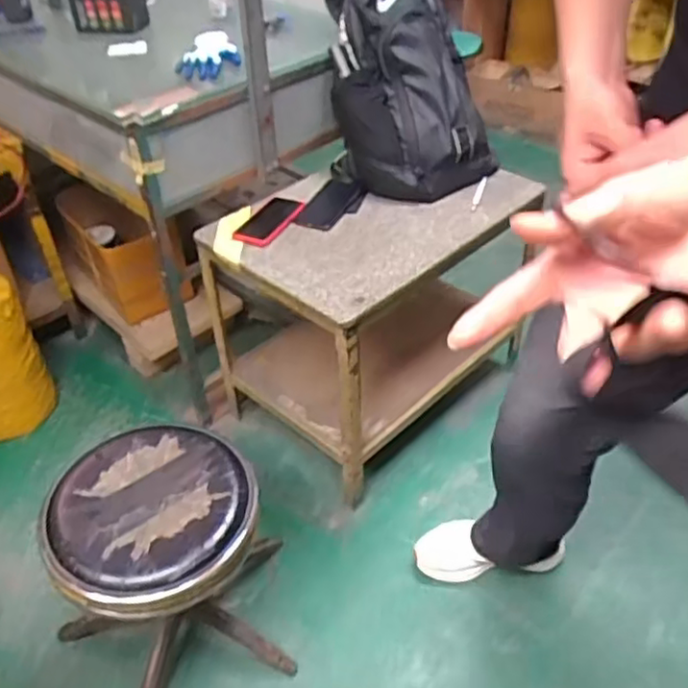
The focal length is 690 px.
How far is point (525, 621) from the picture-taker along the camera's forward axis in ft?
4.068

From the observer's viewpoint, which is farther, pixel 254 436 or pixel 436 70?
pixel 254 436

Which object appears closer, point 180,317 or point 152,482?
point 152,482

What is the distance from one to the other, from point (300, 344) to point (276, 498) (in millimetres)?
342

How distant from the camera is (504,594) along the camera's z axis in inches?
50.22

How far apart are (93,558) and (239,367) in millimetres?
671

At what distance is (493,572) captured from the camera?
1.295 meters

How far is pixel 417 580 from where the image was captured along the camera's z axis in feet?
4.273

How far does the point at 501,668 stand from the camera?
119.0 cm

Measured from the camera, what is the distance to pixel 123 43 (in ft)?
4.498

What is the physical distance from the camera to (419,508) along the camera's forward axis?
4.670ft

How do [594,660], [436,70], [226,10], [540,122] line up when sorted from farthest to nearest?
[540,122] > [226,10] > [436,70] > [594,660]

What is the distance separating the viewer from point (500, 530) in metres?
1.172

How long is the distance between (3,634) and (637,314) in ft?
4.300

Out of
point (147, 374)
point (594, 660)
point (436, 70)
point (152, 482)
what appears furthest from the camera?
point (147, 374)

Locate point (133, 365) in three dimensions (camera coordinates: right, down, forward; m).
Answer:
(-0.521, 0.053, 1.700)

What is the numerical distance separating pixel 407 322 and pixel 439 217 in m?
0.346

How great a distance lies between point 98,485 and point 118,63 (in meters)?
0.927

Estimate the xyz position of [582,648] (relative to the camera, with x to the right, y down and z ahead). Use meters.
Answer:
(0.416, 0.530, 1.200)

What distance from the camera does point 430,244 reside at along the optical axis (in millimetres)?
1246

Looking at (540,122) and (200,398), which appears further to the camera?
(540,122)

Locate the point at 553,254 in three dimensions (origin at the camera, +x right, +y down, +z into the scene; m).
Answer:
(0.102, -0.044, 0.335)

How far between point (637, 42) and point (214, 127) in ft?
5.035
